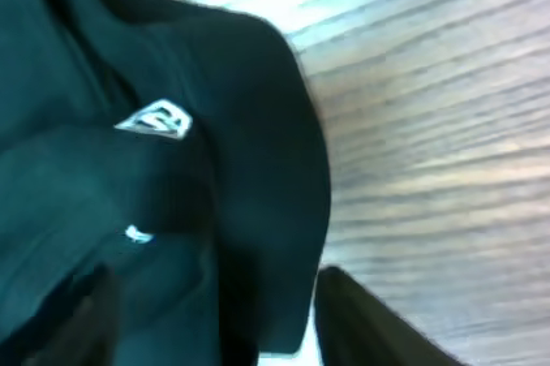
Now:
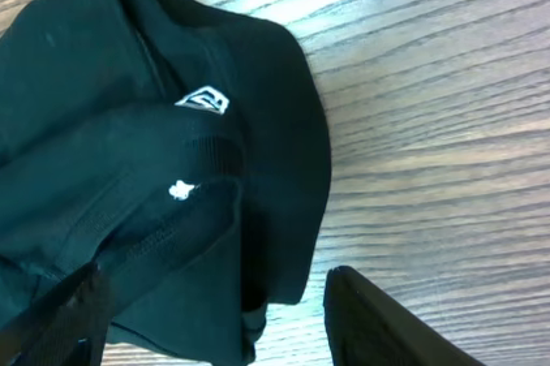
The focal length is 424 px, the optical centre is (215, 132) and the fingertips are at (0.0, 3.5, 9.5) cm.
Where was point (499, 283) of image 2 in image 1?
[544, 329]
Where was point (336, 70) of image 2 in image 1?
[334, 72]
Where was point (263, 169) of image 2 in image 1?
[242, 200]
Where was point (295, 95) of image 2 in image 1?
[279, 106]
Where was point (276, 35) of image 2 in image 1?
[254, 32]
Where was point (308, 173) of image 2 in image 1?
[299, 201]
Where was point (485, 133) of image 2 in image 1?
[521, 144]
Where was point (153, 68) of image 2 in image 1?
[91, 78]
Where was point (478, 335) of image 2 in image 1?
out of view
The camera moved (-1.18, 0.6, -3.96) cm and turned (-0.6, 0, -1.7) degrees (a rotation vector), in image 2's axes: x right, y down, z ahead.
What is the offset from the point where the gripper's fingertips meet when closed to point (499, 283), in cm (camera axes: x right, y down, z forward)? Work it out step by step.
Same point in image 1: (544, 329)
Lens distortion: small
Corrected for the turn = (544, 329) rotated by (0.6, 0, 1.7) degrees = (536, 333)
Parallax in y = 333 - 283 = 50 px
Pixels from centre = 333 - 132 = 201 px
Depth = (focal length * move down - pixels from centre * move ahead) / parallax = (424 * 0.6 - 201 * (-3.96)) / 50 = (254.4 - (-795.96)) / 50 = 1050.36 / 50 = 21.0 cm
Right of the camera ≈ 14.3 cm
Down from the camera ≈ 7.6 cm
From the fingertips = (right, down, depth) - fingertips = (14.3, 7.6, 21.0) - (0.0, 3.5, 9.5) = (14.3, 4.1, 11.5) cm
Between the fingers? no
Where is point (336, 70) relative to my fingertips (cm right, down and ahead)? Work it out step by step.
Same point in image 1: (334, 72)
Lens distortion: small
Corrected for the turn = (334, 72) rotated by (0.6, 0, 1.7) degrees = (336, 71)
Parallax in y = 71 - 70 = 1 px, too small to triangulate
Depth by eye ≈ 20.9 cm
Right of the camera = (x - centre x) * depth / focal length = (336 - 215) * 20.9 / 424 = 6.0 cm
Down from the camera = (y - centre y) * depth / focal length = (70 - 132) * 20.9 / 424 = -3.1 cm
From the fingertips = (right, down, depth) - fingertips = (6.0, -3.1, 20.9) - (0.0, 3.5, 9.5) = (6.0, -6.6, 11.4) cm
Between the fingers? no
